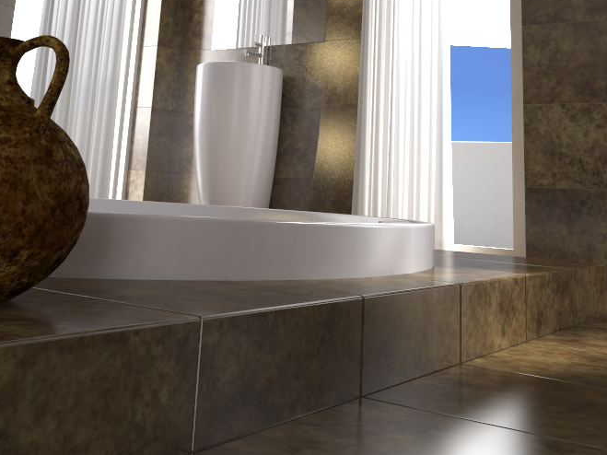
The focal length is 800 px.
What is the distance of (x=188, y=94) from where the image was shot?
4629mm

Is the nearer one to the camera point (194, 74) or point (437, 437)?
point (437, 437)

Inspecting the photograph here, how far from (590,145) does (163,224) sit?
2.68m

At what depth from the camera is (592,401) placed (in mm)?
1198

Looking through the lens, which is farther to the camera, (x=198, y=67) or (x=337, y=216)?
(x=198, y=67)

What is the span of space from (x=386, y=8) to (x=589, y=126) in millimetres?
1115

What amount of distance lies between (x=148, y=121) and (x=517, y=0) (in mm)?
2132

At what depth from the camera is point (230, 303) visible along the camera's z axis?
0.96m

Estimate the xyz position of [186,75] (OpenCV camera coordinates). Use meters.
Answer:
(-0.69, -0.87, 4.64)

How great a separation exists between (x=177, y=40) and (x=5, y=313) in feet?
13.3

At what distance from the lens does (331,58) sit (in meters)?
4.10

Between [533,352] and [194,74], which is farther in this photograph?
[194,74]

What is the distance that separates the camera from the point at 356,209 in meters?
3.97

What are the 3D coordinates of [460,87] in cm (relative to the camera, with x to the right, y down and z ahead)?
(359, -313, 1815)

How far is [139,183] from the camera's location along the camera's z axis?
4547 mm

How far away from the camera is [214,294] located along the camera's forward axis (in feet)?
3.40

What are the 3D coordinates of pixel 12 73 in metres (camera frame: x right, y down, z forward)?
(-0.32, -0.16, 0.84)

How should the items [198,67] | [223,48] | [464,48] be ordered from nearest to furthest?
[198,67]
[223,48]
[464,48]

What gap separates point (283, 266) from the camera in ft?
4.16

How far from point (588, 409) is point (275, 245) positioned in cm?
47

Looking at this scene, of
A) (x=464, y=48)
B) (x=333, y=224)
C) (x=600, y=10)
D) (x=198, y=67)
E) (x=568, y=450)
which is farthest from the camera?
(x=464, y=48)

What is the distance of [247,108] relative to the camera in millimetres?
3945

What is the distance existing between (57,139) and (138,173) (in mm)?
3797
